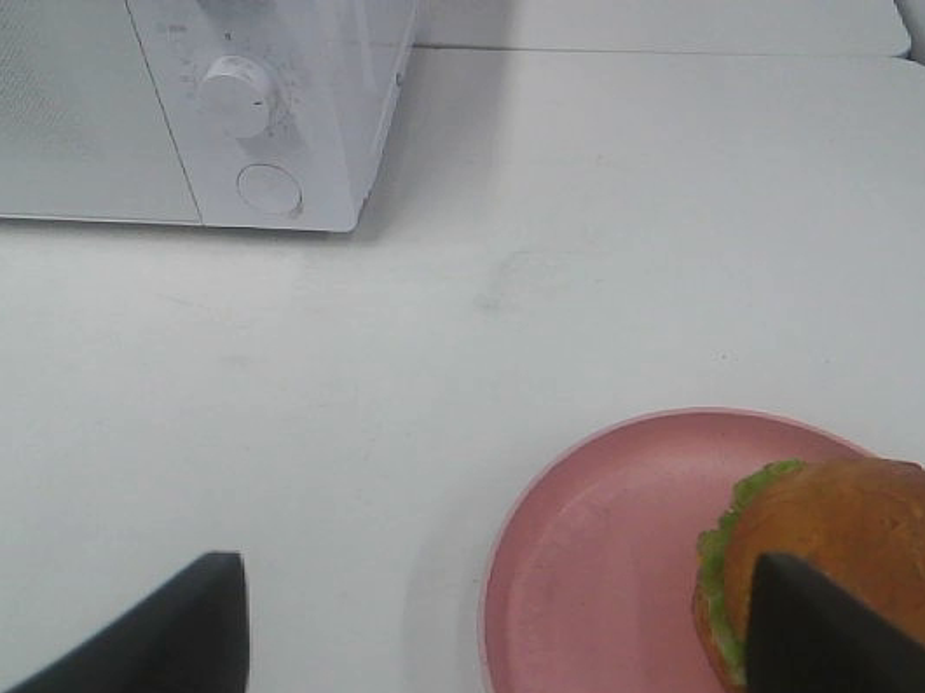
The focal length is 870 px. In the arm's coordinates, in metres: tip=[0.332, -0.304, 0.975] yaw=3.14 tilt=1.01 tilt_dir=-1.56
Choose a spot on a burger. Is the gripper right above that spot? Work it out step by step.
Burger: pixel (901, 550)
Where the gripper would land: below the image
Offset right in the image ≈ 0.129 m
Offset up in the image ≈ 0.077 m
Image right, in the arm's axes = (cos(yaw), sin(yaw)) = (cos(3.14), sin(3.14)) = (-1.000, 0.002)
Image up, in the arm's axes = (-sin(yaw), cos(yaw)) = (-0.002, -1.000)
Move = offset right · image right + offset up · image up = 0.129 · (-1.000, 0.002) + 0.077 · (-0.002, -1.000) = (-0.129, -0.077) m
Goal = tip + move = (0.332, -0.304) + (-0.129, -0.077) = (0.203, -0.381) m
Length of the move = √((-0.129)² + (-0.077)²) = 0.150 m
Lined up (within 0.02 m)? 0.150 ≥ 0.02, so no
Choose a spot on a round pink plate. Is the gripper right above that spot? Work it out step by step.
Round pink plate: pixel (606, 603)
Where the gripper would land: below the image
Offset right in the image ≈ 0.047 m
Offset up in the image ≈ 0.101 m
Image right, in the arm's axes = (cos(yaw), sin(yaw)) = (cos(3.14), sin(3.14)) = (-1.000, 0.002)
Image up, in the arm's axes = (-sin(yaw), cos(yaw)) = (-0.002, -1.000)
Move = offset right · image right + offset up · image up = 0.047 · (-1.000, 0.002) + 0.101 · (-0.002, -1.000) = (-0.047, -0.101) m
Goal = tip + move = (0.332, -0.304) + (-0.047, -0.101) = (0.285, -0.405) m
Length of the move = √((-0.047)² + (-0.101)²) = 0.111 m
Lined up (within 0.02 m)? 0.111 ≥ 0.02, so no
